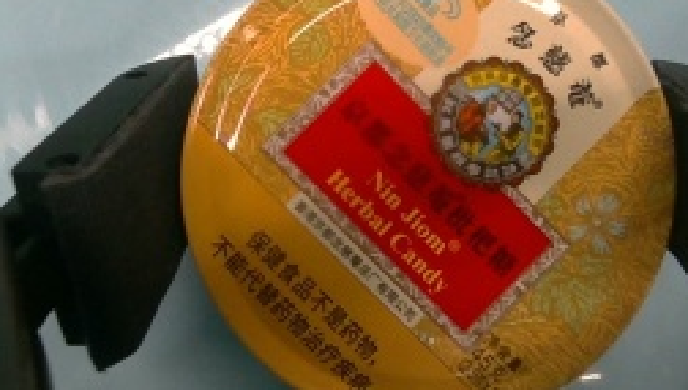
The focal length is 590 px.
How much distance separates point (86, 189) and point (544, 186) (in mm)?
55

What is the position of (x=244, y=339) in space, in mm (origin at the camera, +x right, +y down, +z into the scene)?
(-13, 18, 79)

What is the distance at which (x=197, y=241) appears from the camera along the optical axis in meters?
0.077

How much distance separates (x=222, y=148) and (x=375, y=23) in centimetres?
2.5

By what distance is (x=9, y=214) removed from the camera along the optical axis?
7.1 cm

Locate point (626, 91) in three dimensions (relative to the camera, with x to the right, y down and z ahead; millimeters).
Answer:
(37, -13, 74)

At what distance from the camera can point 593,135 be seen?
74 mm

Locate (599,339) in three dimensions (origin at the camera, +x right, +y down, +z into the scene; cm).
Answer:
(3.4, 1.9, 7.7)

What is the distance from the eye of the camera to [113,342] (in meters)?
0.074

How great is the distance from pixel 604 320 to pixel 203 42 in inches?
3.11

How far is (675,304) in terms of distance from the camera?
0.109m

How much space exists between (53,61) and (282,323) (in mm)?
66

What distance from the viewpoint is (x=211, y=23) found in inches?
4.15

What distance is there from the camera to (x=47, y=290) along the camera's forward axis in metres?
0.071

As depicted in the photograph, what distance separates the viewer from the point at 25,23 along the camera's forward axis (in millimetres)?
107

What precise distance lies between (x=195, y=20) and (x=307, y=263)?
5.4 cm

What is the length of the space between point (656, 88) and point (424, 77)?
31 millimetres

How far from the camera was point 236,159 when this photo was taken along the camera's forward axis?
0.247 feet
